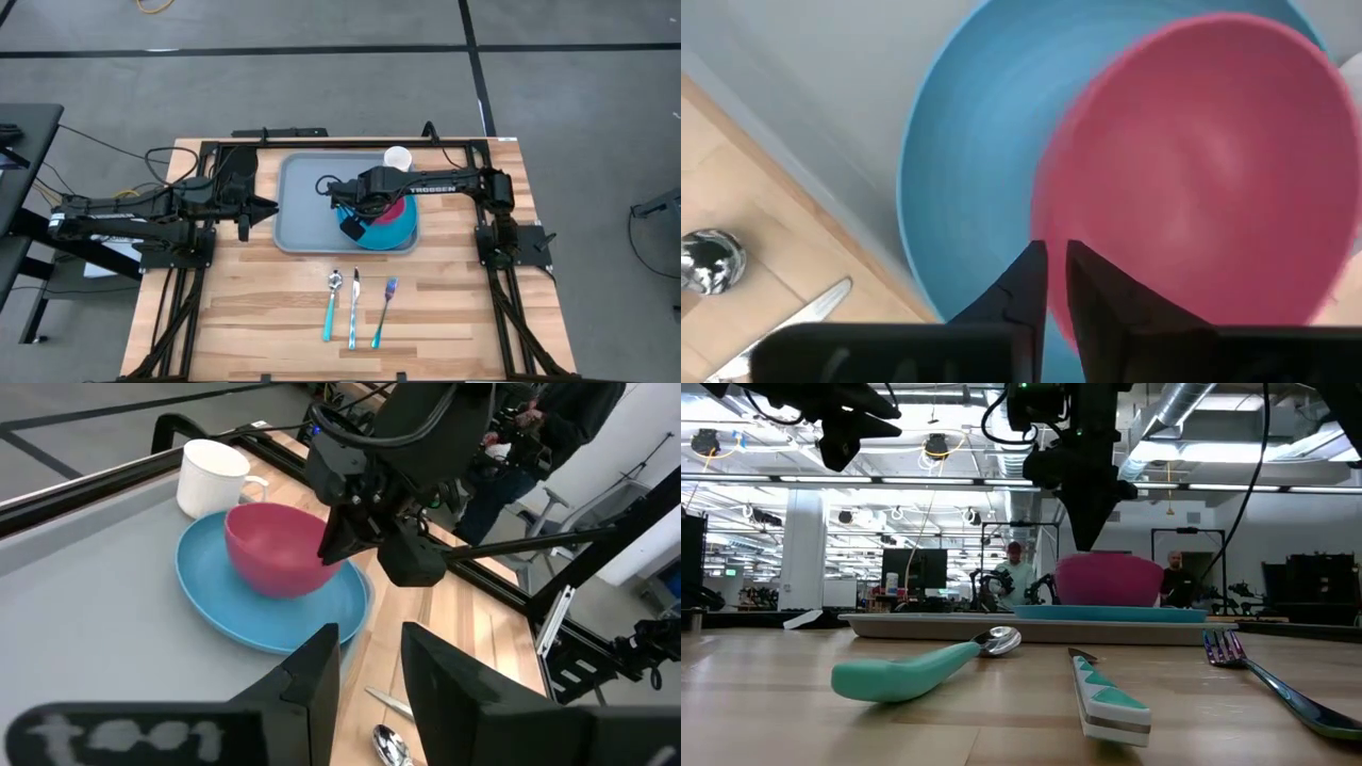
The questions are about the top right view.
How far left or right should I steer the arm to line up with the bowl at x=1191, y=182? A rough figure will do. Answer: 8 cm to the right
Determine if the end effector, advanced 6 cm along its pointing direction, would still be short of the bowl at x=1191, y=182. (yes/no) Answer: yes
